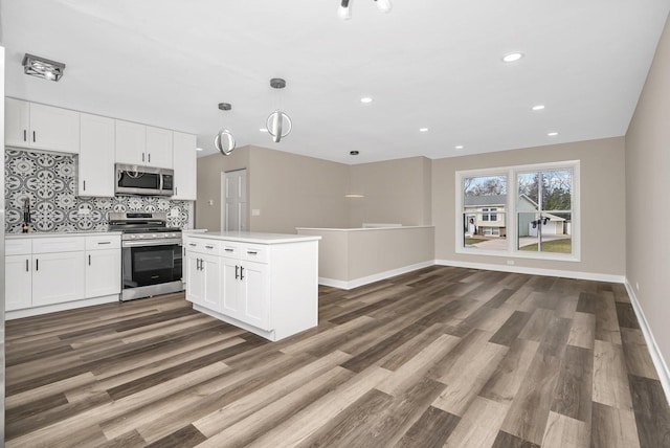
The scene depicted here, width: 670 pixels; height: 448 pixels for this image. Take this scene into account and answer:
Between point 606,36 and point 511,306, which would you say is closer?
point 606,36

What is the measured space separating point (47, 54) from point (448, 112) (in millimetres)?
4349

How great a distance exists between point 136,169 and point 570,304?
6.44 meters

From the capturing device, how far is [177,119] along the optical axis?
469 centimetres

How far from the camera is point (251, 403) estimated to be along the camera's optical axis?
202 centimetres

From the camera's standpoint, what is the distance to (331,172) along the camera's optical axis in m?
7.95

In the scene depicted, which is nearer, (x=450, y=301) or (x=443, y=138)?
(x=450, y=301)

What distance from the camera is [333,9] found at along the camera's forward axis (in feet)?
7.30

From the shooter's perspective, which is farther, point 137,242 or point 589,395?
point 137,242

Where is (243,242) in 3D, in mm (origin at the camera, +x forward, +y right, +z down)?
(3238, -923, 185)

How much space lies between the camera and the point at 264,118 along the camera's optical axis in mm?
4641

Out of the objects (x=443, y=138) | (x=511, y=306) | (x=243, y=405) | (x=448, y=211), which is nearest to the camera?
(x=243, y=405)

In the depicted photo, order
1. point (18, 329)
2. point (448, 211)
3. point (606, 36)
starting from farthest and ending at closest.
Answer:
1. point (448, 211)
2. point (18, 329)
3. point (606, 36)

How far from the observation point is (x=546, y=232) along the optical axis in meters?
6.38

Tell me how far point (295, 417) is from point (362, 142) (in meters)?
5.04

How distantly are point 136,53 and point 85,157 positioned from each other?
2311 mm

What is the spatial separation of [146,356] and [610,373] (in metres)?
3.68

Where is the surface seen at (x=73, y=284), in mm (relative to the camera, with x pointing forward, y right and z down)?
(4035, -3281, 756)

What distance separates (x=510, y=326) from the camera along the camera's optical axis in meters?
3.43

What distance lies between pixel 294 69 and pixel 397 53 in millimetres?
986

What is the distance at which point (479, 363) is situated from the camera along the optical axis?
2.57 metres

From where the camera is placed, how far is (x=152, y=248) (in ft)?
15.5

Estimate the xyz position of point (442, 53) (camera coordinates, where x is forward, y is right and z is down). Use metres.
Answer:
(2.81, 0.94, -1.49)
